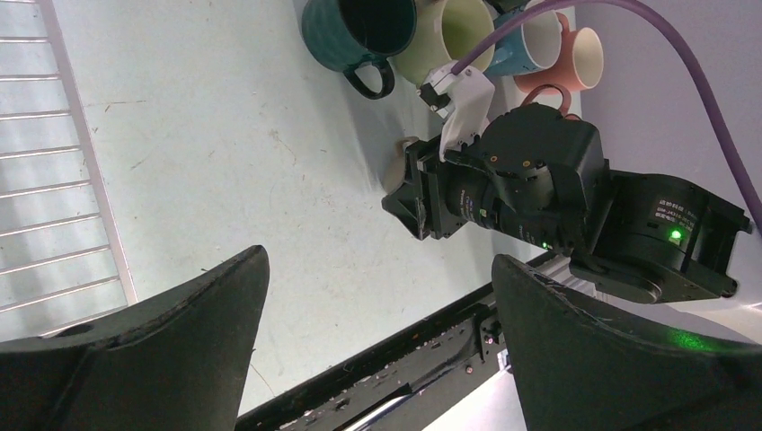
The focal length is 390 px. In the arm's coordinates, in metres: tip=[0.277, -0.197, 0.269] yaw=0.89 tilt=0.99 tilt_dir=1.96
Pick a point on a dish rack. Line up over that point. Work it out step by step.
Dish rack: at (65, 271)
Where the gripper would land: (219, 224)
Offset right in the picture ≈ -0.114 m
Offset up in the picture ≈ -0.031 m
Picture right, in the arm's axes = (cos(yaw), sin(yaw)) = (cos(0.89), sin(0.89)) = (0.629, 0.777)
Picture up, in the arm's axes = (-sin(yaw), cos(yaw)) = (-0.777, 0.629)
Move = offset right × picture right + offset up × picture up = -0.114 × (0.629, 0.777) + (-0.031) × (-0.777, 0.629) = (-0.048, -0.108) m
Goal = tip + move = (0.277, -0.197) + (-0.048, -0.108) = (0.229, -0.305) m
Distance to move = √((-0.048)² + (-0.108)²) = 0.118 m
Lined up to begin with (within 0.02 m)? 0.118 ≥ 0.02, so no
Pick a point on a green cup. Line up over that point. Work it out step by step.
Green cup: at (340, 40)
Where the gripper would land: (219, 224)
Offset right in the picture ≈ 0.094 m
Offset up in the picture ≈ 0.167 m
Picture right, in the arm's axes = (cos(yaw), sin(yaw)) = (cos(0.89), sin(0.89)) = (0.629, 0.777)
Picture up, in the arm's axes = (-sin(yaw), cos(yaw)) = (-0.777, 0.629)
Move = offset right × picture right + offset up × picture up = 0.094 × (0.629, 0.777) + 0.167 × (-0.777, 0.629) = (-0.071, 0.178) m
Goal = tip + move = (0.277, -0.197) + (-0.071, 0.178) = (0.206, -0.019) m
Distance to move = √((-0.071)² + 0.178²) = 0.192 m
Lined up to begin with (within 0.02 m)? 0.192 ≥ 0.02, so no
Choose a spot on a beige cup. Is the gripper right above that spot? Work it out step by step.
Beige cup: at (456, 24)
Where the gripper would land: (219, 224)
Offset right in the picture ≈ 0.249 m
Offset up in the picture ≈ 0.221 m
Picture right, in the arm's axes = (cos(yaw), sin(yaw)) = (cos(0.89), sin(0.89)) = (0.629, 0.777)
Picture up, in the arm's axes = (-sin(yaw), cos(yaw)) = (-0.777, 0.629)
Move = offset right × picture right + offset up × picture up = 0.249 × (0.629, 0.777) + 0.221 × (-0.777, 0.629) = (-0.015, 0.332) m
Goal = tip + move = (0.277, -0.197) + (-0.015, 0.332) = (0.262, 0.135) m
Distance to move = √((-0.015)² + 0.332²) = 0.332 m
Lined up (within 0.02 m)? 0.332 ≥ 0.02, so no
